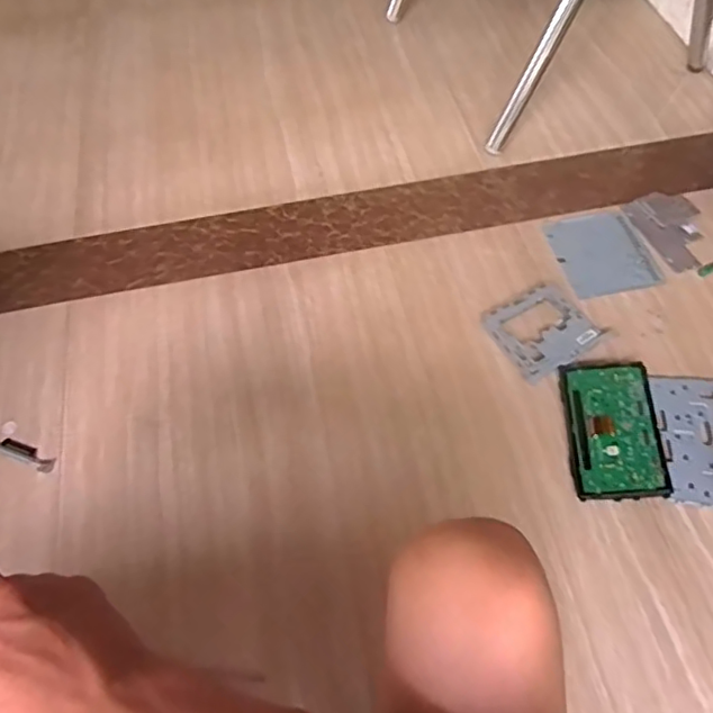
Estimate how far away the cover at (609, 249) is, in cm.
109.7
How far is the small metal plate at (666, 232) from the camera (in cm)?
111.4
